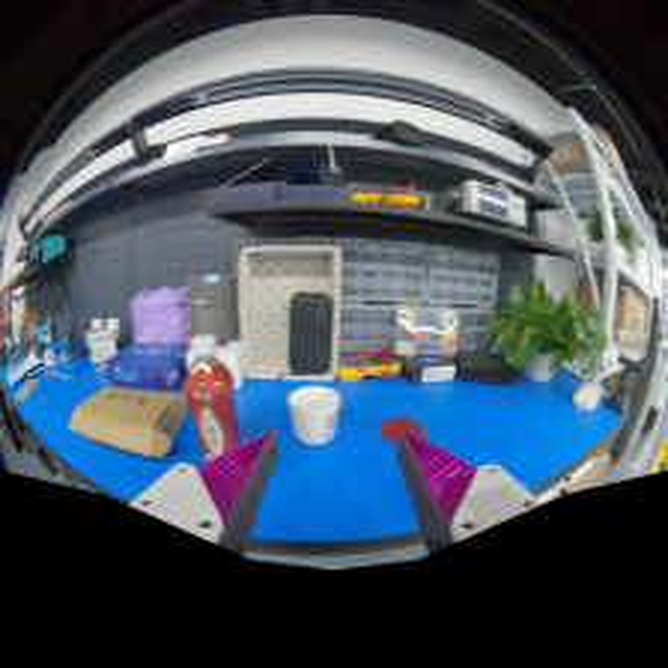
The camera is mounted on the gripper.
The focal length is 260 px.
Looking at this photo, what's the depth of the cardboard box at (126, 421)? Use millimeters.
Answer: 317 mm.
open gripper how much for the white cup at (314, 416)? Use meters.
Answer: 0.080 m.
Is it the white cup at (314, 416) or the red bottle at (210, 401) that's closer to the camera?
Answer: The red bottle.
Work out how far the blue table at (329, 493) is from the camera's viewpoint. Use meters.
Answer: 0.323 m.
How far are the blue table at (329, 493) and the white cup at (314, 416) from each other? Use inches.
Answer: 5.1 in.
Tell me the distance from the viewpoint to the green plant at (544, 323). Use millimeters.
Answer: 574 mm.
